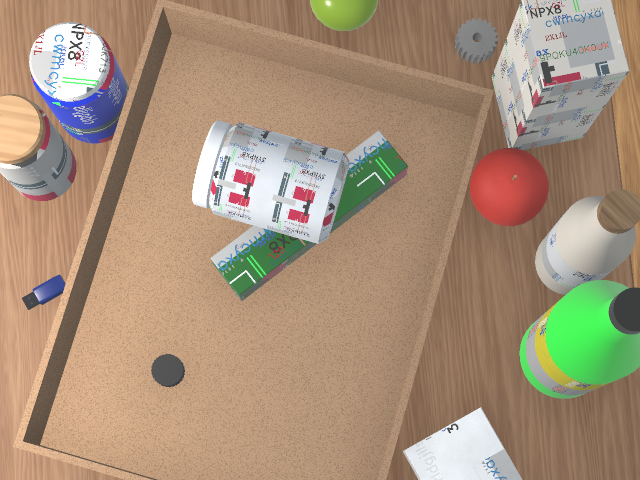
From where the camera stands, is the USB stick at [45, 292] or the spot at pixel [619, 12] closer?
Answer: The USB stick at [45, 292], by the look of it.
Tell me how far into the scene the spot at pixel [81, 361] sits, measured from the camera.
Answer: 1.25m or so.
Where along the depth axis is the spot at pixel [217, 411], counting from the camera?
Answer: Its depth is about 1.25m.
